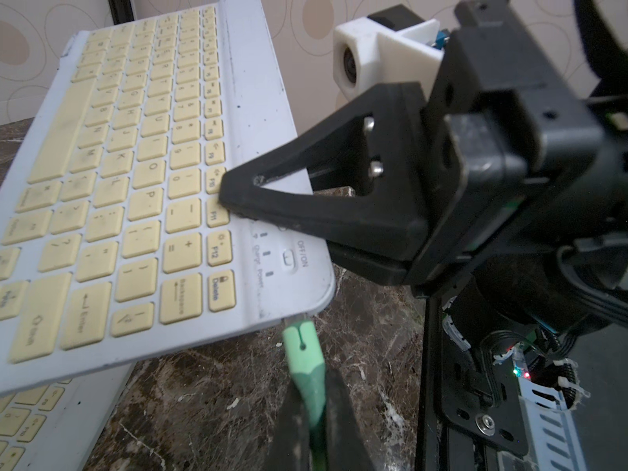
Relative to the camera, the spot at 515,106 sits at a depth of 62 mm.
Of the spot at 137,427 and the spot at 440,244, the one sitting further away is the spot at 137,427.
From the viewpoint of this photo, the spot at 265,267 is 97 mm away.
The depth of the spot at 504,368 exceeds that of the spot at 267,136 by 124 mm.
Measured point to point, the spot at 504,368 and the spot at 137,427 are 317 mm apart.
